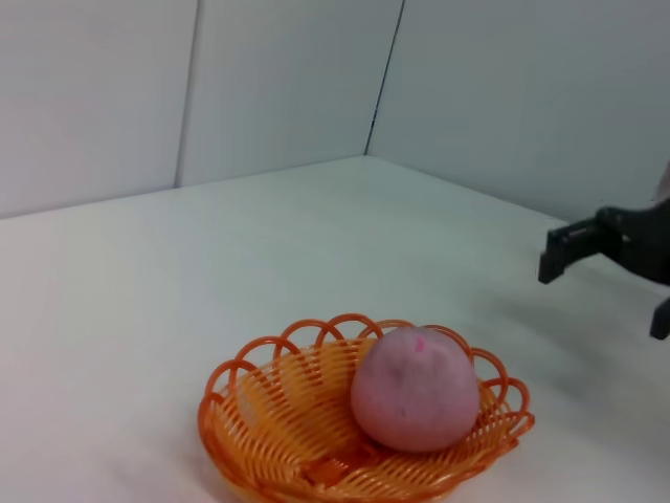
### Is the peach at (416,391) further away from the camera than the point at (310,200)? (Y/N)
N

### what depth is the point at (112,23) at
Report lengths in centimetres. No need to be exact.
48 cm from the camera.

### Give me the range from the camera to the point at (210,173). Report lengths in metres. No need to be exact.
0.63 m from the camera.

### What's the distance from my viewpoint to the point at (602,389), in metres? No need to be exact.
That's 0.42 m.

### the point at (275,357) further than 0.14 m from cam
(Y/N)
Y

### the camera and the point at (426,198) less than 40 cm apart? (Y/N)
N

